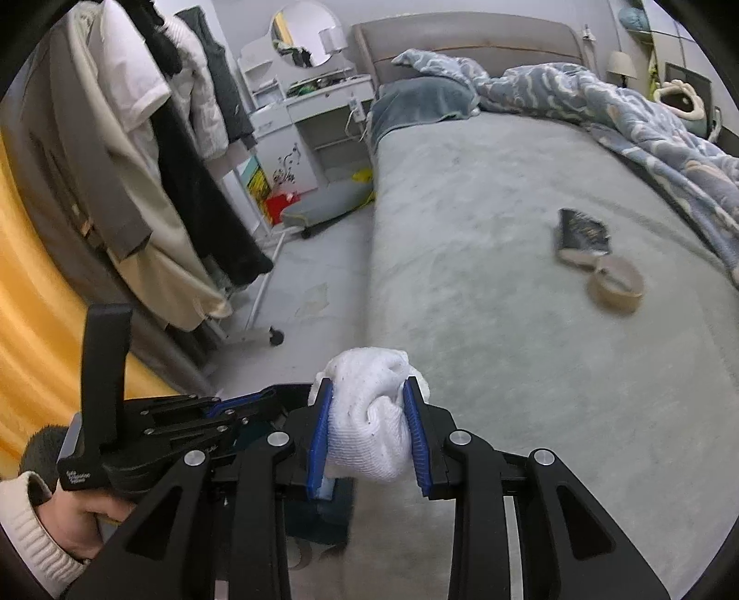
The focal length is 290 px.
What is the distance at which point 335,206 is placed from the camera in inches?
52.35

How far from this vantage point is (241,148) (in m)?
0.879

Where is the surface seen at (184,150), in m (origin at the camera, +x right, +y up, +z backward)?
(-0.384, 0.334, -0.426)

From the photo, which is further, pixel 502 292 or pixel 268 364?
pixel 268 364

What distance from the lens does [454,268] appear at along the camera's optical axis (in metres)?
0.251

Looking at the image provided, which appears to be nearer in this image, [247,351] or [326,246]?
[247,351]

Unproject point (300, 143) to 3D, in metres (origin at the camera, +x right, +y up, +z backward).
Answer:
(-0.394, 0.964, -1.390)

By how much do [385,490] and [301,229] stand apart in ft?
4.248

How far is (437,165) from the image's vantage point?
0.458 meters

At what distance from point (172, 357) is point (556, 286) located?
0.845 metres

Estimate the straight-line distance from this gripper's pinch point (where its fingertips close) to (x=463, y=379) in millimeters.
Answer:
75

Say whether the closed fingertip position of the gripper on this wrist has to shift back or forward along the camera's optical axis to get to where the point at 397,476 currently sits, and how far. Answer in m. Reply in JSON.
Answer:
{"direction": "back", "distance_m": 0.035}

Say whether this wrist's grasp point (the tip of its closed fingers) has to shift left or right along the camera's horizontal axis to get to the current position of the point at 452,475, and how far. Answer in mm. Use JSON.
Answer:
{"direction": "right", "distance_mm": 21}

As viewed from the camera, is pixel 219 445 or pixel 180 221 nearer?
pixel 219 445

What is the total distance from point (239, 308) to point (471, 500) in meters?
1.142

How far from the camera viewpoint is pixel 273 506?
5.1 cm

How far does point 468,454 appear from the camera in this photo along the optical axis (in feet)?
0.221

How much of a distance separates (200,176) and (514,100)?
0.988 meters

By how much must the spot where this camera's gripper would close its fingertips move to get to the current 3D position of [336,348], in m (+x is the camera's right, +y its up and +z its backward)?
(-0.094, -0.070, -0.673)

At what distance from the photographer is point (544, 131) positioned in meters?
0.531

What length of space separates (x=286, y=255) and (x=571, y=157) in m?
1.171

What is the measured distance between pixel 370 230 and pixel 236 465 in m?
1.211

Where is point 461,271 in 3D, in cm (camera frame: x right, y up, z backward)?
(8.3, 3.6, -24.5)

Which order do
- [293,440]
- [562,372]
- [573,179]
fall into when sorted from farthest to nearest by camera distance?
[573,179] > [562,372] > [293,440]

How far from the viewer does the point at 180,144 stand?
416 millimetres

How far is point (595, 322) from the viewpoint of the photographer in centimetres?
16.5

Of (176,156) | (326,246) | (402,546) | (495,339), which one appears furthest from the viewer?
(326,246)
